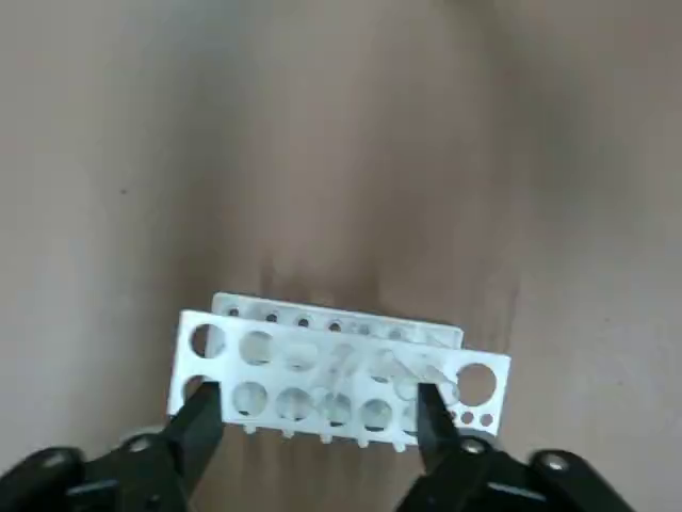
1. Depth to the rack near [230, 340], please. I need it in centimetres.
26.6 cm
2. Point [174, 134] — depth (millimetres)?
349 mm
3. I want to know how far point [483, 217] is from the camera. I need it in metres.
0.374 m
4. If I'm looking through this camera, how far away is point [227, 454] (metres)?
0.368 m
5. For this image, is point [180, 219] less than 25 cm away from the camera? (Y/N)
N
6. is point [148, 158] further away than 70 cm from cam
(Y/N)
N
